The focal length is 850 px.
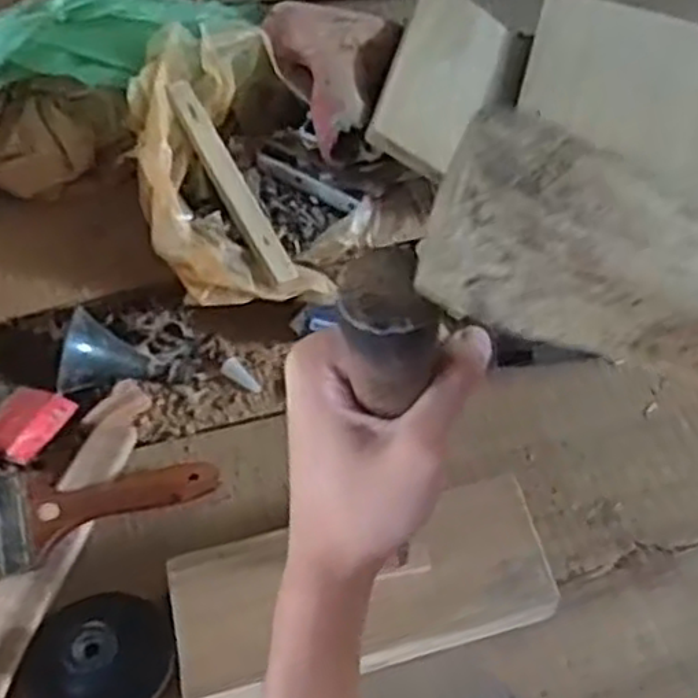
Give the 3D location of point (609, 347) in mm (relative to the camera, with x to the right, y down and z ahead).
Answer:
(85, 0, 263)

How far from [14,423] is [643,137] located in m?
0.553

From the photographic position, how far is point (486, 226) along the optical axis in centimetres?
22.9

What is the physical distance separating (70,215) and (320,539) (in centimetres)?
50.3

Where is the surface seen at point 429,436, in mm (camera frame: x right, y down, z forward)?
(32, 34, 317)

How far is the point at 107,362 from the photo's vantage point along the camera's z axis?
672 millimetres

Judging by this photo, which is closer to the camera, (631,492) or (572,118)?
(631,492)

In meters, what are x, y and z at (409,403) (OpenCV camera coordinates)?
(0.025, 0.021, 0.318)

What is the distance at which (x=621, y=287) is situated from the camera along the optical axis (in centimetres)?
23.2

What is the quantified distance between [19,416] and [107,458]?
0.076m

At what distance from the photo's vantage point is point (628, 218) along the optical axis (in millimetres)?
236

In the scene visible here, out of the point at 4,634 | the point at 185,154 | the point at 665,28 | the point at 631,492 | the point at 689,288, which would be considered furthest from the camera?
the point at 665,28

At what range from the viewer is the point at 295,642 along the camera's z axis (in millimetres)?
333

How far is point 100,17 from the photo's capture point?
0.760 m

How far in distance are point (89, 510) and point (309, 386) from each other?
1.067ft

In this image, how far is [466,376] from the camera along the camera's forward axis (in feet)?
1.041

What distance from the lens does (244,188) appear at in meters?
0.707

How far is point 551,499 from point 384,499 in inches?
13.01

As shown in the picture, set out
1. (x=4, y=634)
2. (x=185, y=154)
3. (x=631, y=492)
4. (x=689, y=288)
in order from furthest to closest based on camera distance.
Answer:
(x=185, y=154), (x=631, y=492), (x=4, y=634), (x=689, y=288)

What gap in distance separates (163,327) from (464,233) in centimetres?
53.1

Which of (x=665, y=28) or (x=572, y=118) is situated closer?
(x=572, y=118)

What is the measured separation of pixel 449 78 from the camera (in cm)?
75.7

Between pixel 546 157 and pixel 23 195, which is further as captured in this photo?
pixel 23 195
